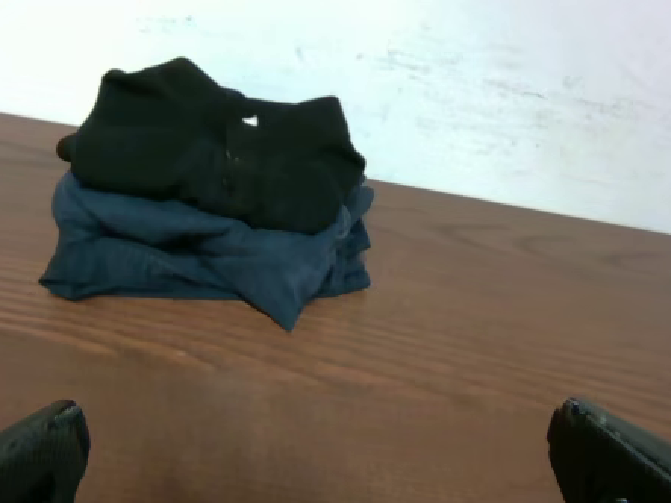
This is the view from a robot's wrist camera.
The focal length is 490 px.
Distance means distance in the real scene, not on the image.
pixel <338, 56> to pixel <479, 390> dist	37.8 centimeters.
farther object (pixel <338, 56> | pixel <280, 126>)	Pixel <338, 56>.
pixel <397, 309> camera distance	40.8 centimeters.
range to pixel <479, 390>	35.0 centimeters.
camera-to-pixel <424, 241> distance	51.4 centimeters.
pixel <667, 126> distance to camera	58.0 centimeters.
